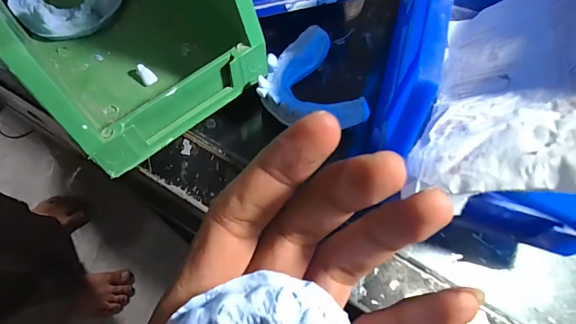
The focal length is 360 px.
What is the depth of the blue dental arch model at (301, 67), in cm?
21.0
